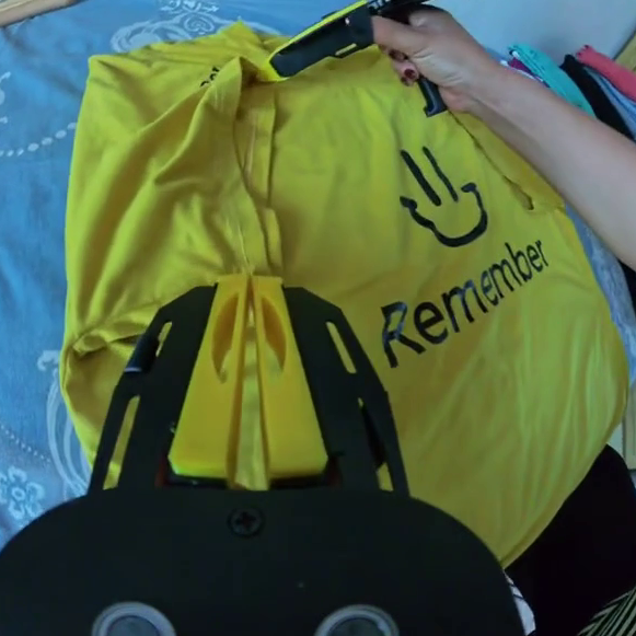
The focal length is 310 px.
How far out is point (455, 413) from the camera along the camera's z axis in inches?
10.66

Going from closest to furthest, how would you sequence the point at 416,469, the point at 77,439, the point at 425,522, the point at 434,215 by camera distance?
1. the point at 425,522
2. the point at 77,439
3. the point at 416,469
4. the point at 434,215

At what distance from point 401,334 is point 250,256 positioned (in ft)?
0.478

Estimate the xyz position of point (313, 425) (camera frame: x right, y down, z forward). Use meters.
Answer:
(0.000, 0.026, 0.073)

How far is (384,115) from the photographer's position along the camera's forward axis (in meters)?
0.361

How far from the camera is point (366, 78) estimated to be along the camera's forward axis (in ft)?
1.243

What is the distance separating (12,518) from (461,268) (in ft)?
1.540

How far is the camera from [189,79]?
0.267 meters

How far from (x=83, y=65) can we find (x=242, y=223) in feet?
1.138

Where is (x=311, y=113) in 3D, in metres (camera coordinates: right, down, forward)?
(0.003, -0.240, 0.316)

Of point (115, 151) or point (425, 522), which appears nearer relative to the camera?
point (425, 522)

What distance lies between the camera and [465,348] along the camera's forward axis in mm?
294

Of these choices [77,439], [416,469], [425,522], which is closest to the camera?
[425,522]

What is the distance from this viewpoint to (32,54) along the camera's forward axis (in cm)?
20.1

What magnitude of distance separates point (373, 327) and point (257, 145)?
0.205 meters

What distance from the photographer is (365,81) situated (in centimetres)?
37.5

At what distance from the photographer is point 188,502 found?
0.160 feet

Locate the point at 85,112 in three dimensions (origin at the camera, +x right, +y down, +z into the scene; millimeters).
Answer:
(-233, -217, 211)

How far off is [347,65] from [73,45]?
0.425m

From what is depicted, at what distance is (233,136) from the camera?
0.838 ft

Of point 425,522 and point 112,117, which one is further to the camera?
point 112,117

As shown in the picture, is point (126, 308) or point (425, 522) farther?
point (126, 308)

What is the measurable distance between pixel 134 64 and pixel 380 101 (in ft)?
1.103
